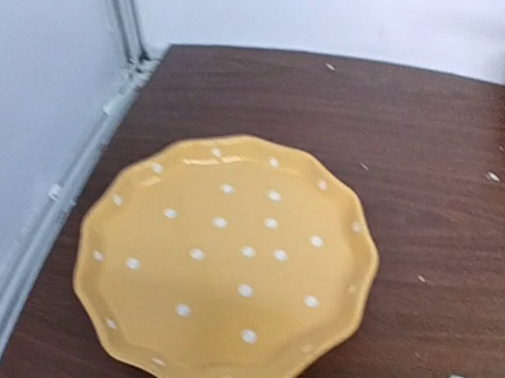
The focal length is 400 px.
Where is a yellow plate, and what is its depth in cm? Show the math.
Location: (228, 258)
Endpoints: (75, 280), (375, 248)
Apparent size = sqrt((375 - 75)^2 + (280 - 248)^2) = 302 px
True size: about 19.2 cm
Depth = focal length * true size / apparent size = 400 * 19.2 / 302 = 25.4 cm
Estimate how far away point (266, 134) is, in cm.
34.7
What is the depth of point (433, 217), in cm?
28.0
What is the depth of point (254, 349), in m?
0.218
